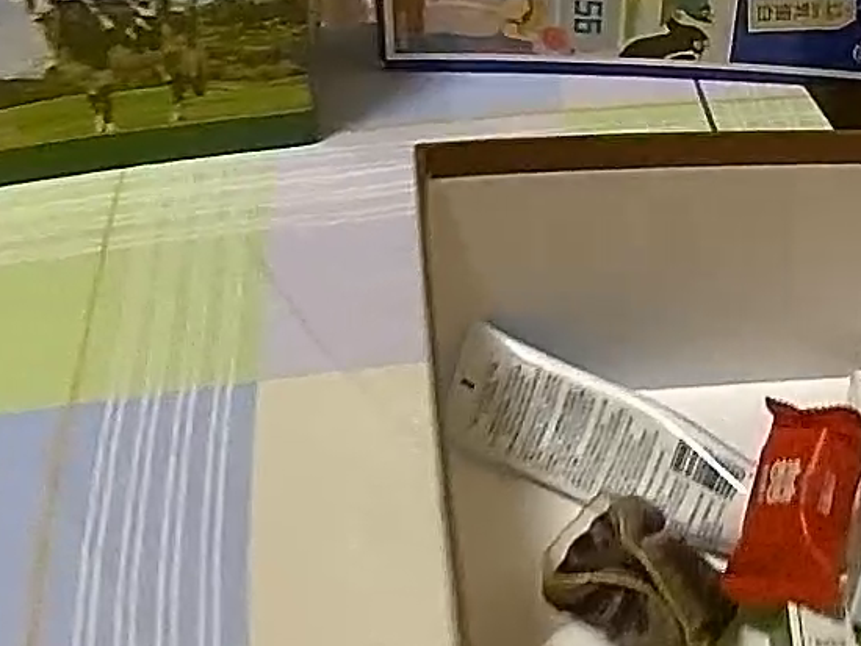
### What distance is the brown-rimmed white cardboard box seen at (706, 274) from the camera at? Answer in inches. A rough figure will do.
16

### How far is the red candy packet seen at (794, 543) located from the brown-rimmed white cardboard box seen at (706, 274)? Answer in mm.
110

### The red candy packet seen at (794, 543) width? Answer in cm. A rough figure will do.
3

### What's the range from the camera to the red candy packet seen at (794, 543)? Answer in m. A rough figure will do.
0.34

